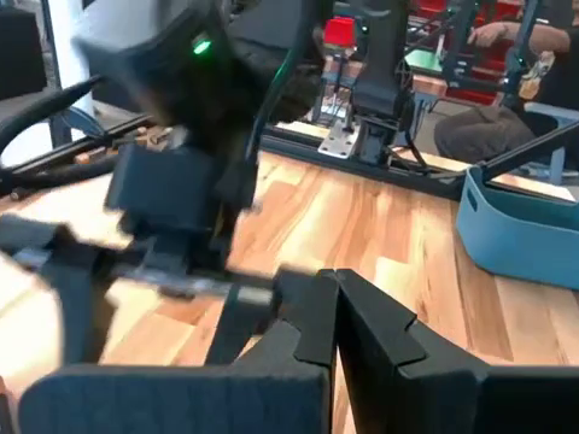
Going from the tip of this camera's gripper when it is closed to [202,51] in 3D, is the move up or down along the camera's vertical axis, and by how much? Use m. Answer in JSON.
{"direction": "up", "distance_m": 0.097}

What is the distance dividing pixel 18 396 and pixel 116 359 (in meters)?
0.06

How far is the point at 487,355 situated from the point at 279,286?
0.764 ft

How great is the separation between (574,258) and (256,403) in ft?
1.55

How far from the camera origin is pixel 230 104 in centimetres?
20.3

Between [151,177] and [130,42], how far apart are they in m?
0.06

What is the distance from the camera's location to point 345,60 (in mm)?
1514

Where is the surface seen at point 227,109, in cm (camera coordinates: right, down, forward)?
(-3.2, -5.5, 20.1)

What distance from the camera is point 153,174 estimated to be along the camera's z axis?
17.7cm

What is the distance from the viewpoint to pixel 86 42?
6.44 inches

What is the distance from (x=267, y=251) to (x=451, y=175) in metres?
0.35

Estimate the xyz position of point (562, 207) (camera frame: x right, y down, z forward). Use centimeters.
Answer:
(38.2, -1.3, 52.7)

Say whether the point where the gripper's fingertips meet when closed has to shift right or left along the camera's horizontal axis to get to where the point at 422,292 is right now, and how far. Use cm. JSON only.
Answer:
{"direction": "right", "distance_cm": 12.1}

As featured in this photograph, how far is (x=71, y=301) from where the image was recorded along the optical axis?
19.5 centimetres

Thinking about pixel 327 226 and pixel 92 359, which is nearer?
pixel 92 359

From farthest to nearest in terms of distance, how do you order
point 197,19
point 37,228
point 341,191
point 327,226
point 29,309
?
point 341,191 > point 327,226 > point 29,309 > point 37,228 > point 197,19

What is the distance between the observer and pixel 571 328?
1.216ft

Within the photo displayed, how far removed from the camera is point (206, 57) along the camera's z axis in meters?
0.19

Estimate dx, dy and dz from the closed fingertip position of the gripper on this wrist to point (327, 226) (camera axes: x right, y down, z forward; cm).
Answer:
(3.2, -0.9, 36.6)

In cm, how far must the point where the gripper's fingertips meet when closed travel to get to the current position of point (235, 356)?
11.5

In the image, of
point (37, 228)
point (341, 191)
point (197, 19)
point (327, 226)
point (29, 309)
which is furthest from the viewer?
point (341, 191)

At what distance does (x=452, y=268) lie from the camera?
1.422ft

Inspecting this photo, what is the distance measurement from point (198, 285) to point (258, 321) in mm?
40

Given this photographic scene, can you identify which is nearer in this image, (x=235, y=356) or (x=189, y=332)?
(x=235, y=356)

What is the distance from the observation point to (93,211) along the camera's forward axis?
1.430 feet

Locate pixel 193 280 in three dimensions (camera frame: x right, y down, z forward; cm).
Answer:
(-5.2, 3.5, 21.5)

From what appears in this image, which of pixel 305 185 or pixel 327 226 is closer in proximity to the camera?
pixel 327 226
